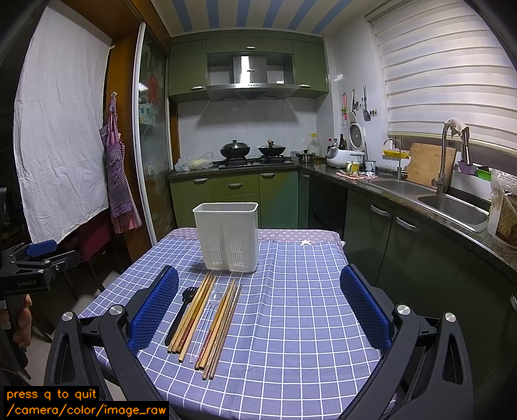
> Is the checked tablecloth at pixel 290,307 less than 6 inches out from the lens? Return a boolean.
false
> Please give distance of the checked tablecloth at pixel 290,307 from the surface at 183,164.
77.4 inches
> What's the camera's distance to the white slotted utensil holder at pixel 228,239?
17.5 inches
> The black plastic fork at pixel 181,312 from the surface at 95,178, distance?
49.5 inches
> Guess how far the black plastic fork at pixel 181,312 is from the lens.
13.4 inches
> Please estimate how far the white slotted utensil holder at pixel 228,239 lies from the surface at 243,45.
85.5 inches
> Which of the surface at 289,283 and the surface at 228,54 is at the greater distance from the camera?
the surface at 228,54
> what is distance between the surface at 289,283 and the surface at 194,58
88.2 inches
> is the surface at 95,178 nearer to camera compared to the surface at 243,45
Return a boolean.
true
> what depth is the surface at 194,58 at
60.9 inches
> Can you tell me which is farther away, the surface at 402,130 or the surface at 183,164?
the surface at 183,164
